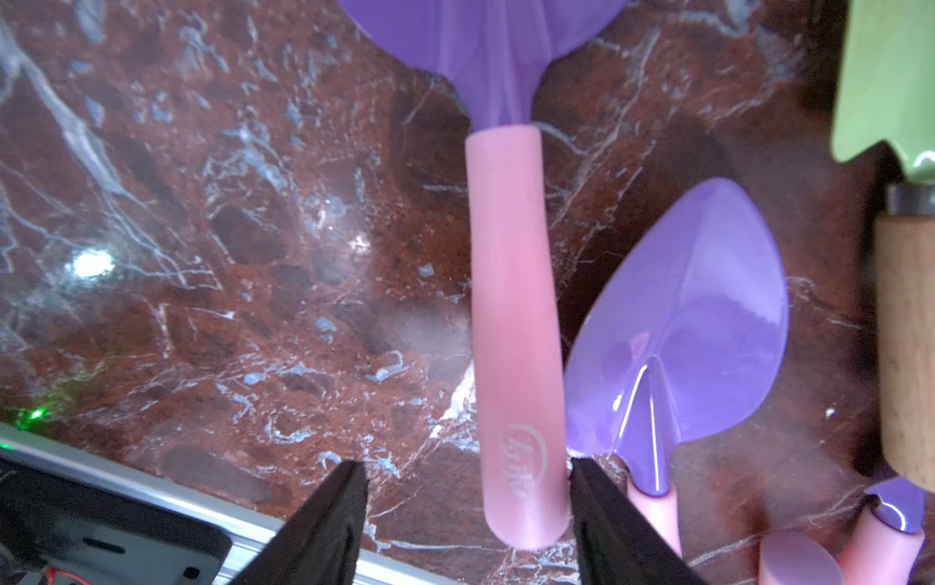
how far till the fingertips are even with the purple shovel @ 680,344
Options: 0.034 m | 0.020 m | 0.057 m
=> 0.020 m
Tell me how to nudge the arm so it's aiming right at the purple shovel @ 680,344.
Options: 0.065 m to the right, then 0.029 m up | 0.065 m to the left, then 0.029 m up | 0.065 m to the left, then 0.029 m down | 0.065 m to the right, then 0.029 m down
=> 0.065 m to the right, then 0.029 m up
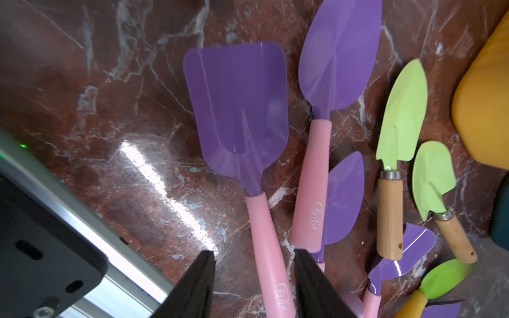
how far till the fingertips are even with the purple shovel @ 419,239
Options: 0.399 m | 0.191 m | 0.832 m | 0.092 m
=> 0.092 m
